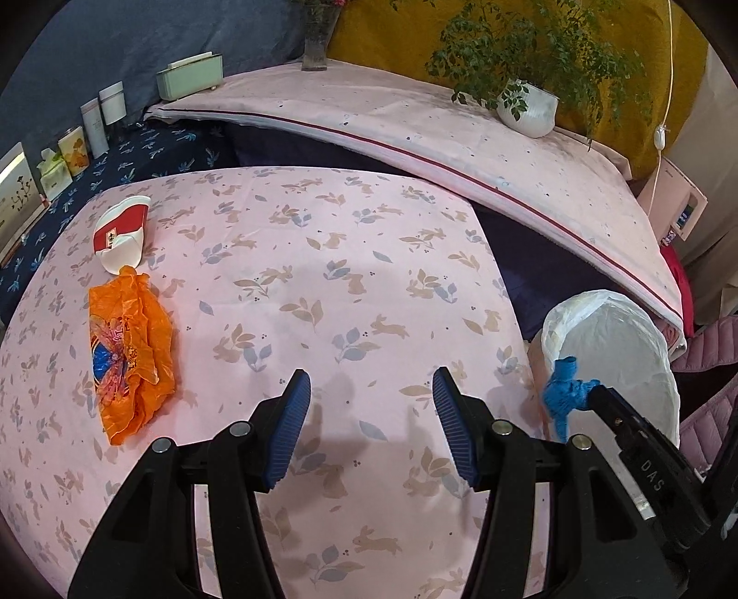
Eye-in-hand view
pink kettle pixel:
No pink kettle visible
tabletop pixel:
(295, 258)
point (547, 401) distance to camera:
15.1 centimetres
